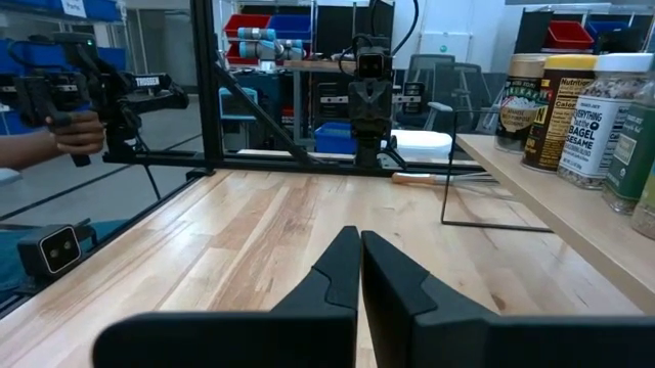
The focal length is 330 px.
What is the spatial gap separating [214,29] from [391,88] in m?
0.399

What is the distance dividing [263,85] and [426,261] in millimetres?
2457

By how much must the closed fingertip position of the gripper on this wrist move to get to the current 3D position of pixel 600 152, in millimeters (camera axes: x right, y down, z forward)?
(208, -46, 156)

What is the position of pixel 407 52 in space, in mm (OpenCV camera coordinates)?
(901, -1529, 3761)

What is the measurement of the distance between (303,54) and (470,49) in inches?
87.37

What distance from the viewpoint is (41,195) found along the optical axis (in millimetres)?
2469

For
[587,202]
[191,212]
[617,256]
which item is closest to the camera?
[617,256]

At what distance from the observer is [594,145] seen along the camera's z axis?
10.55 inches

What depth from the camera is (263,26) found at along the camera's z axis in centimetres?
249.8

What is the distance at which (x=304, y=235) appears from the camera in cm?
49.2

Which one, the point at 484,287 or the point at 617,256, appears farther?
the point at 484,287

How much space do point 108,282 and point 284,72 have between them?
2478mm

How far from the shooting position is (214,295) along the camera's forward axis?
36.1cm

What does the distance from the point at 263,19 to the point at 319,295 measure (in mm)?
2779

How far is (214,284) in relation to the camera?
1.248 ft

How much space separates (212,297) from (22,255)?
0.684 feet

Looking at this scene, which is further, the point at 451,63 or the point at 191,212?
the point at 451,63

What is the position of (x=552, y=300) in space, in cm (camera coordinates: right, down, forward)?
(25.0, 12.7, 36.9)

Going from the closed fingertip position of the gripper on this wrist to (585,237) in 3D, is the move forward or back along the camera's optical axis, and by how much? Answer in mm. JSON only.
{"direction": "forward", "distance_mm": 89}

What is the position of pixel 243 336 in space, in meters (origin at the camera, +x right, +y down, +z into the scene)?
(-0.009, 0.016, 0.035)

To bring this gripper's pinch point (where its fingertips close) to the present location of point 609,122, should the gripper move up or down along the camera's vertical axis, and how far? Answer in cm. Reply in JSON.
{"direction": "up", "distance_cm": 7.0}

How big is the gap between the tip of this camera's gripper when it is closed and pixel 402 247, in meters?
0.376

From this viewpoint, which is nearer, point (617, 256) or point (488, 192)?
point (617, 256)

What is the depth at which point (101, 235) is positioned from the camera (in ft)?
1.572

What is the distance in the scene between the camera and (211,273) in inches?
15.71

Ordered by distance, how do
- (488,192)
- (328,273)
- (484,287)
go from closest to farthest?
(328,273)
(484,287)
(488,192)

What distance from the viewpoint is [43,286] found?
360 millimetres
